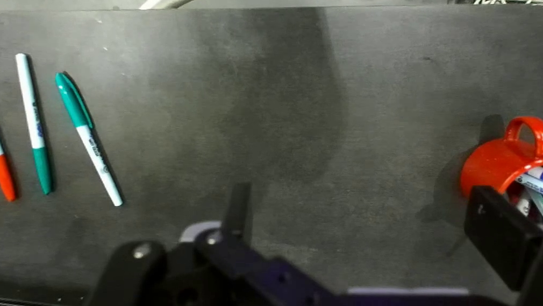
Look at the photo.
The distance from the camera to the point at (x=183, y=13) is 35.9 cm.
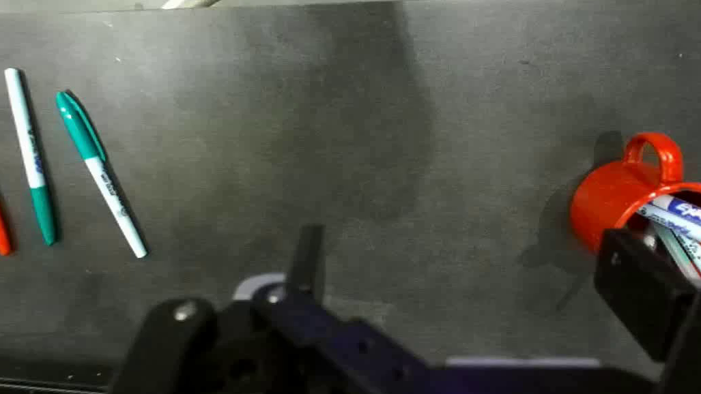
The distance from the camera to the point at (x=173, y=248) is 42.2 cm.
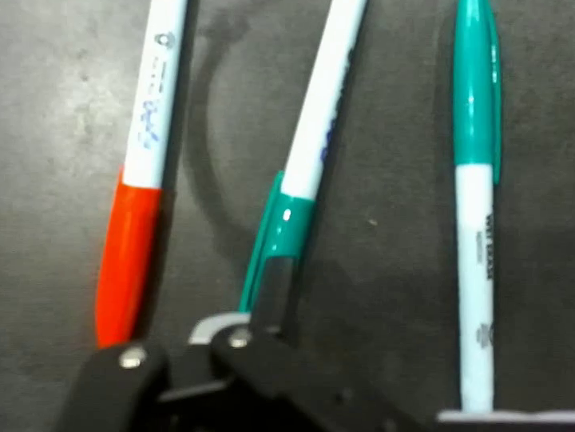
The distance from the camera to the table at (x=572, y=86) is 16.8 cm.
